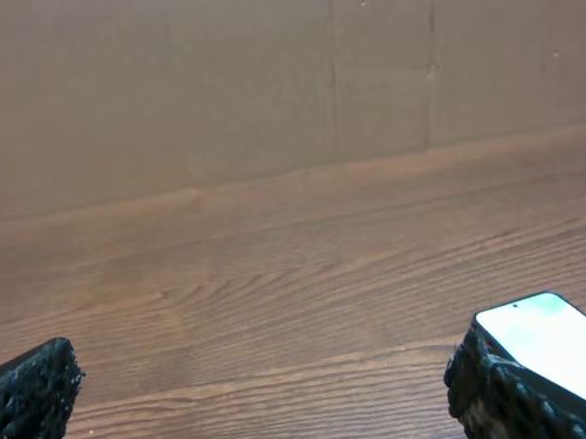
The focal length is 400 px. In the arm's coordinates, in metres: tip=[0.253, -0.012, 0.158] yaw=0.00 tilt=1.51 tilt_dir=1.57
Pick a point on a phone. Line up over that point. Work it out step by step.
Phone: pixel (569, 348)
Spot straight below the gripper: below the picture
Offset right in the picture: about 0.190 m
Offset up in the picture: about 0.126 m
Picture right, in the arm's axes = (cos(yaw), sin(yaw)) = (cos(0.00), sin(0.00)) = (1.000, 0.000)
Picture up, in the arm's axes = (-sin(yaw), cos(yaw)) = (0.000, 1.000)
Move = offset right * picture right + offset up * picture up = 0.190 * (1.000, 0.000) + 0.126 * (0.000, 1.000) = (0.190, 0.126) m
Target = tip + move = (0.253, -0.012) + (0.190, 0.126) = (0.443, 0.114) m
Length of the move = sqrt(0.190^2 + 0.126^2) = 0.228 m
Lined up before the move (within 0.02 m)? 0.228 >= 0.02, so no
